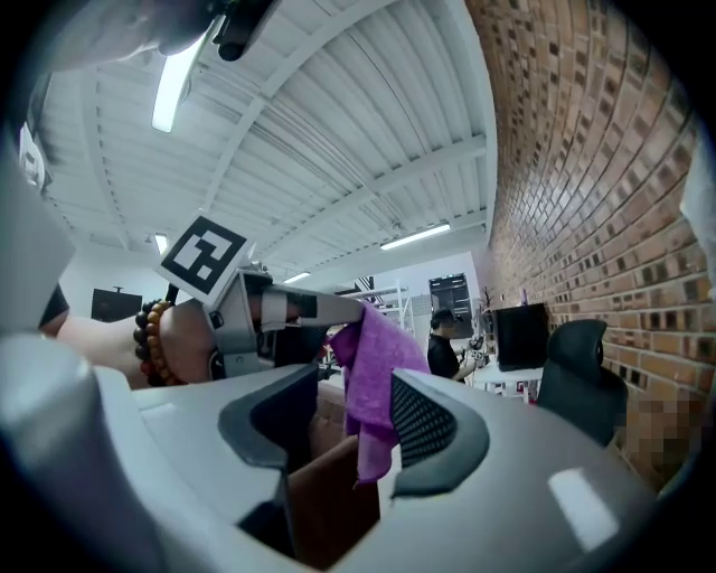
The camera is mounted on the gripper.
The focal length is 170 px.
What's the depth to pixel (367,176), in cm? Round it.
235cm
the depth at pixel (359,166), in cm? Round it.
218cm
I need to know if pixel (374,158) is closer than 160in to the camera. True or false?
True
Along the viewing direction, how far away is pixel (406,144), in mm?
1871mm
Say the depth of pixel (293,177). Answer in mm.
2232mm
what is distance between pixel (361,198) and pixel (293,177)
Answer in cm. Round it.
110cm
